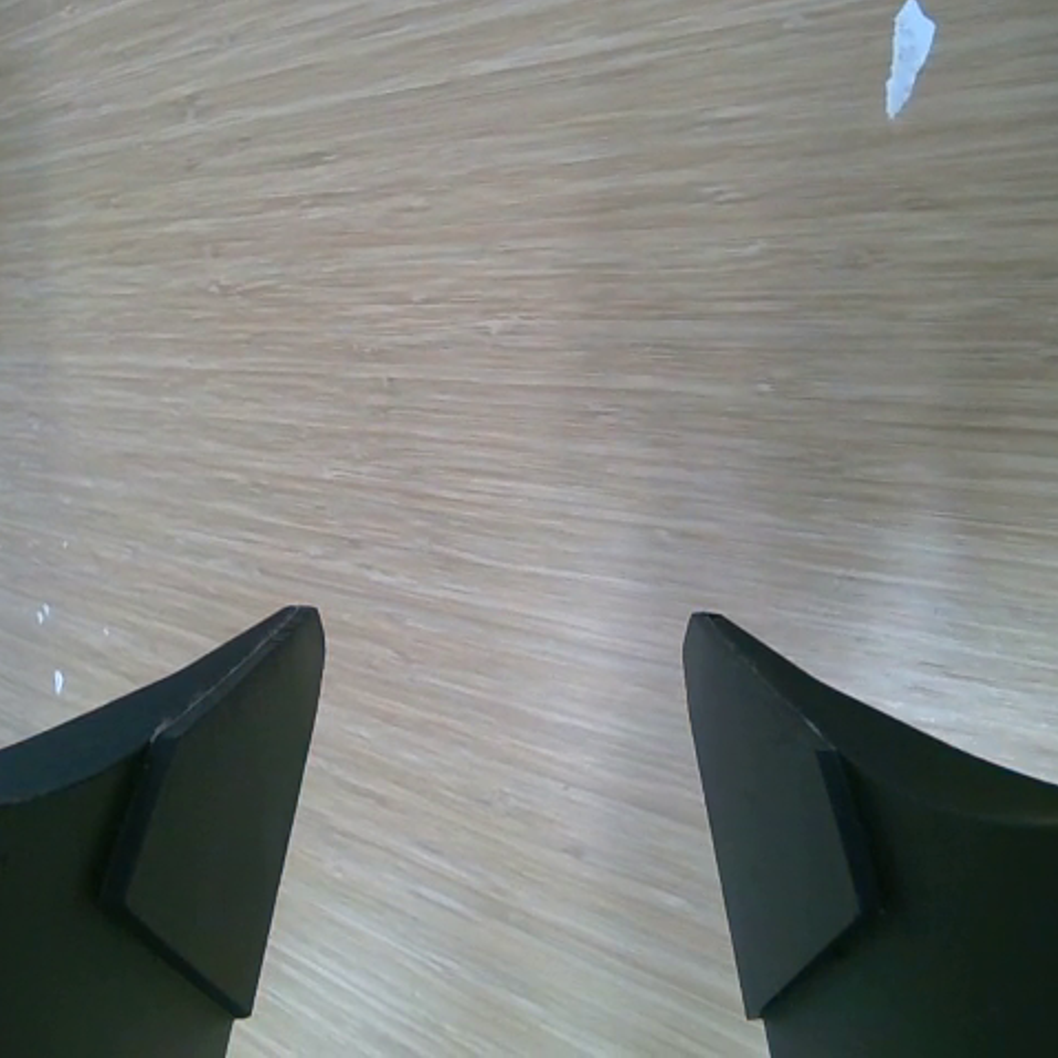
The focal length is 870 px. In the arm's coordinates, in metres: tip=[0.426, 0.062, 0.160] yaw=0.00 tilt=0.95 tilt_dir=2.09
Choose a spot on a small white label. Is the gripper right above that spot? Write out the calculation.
Small white label: pixel (915, 32)
Going straight down, the gripper lands at: (768, 552)
Offset right in the picture ≈ 0.037 m
Offset up in the picture ≈ 0.143 m
Picture right, in the arm's axes = (cos(yaw), sin(yaw)) = (cos(0.00), sin(0.00)) = (1.000, 0.000)
Picture up, in the arm's axes = (-sin(yaw), cos(yaw)) = (0.000, 1.000)
Move = offset right × picture right + offset up × picture up = 0.037 × (1.000, 0.000) + 0.143 × (0.000, 1.000) = (0.037, 0.143) m
Target = tip + move = (0.426, 0.062) + (0.037, 0.143) = (0.463, 0.205) m
Distance to move = √(0.037² + 0.143²) = 0.148 m
Lined up (within 0.02 m)? 0.148 ≥ 0.02, so no
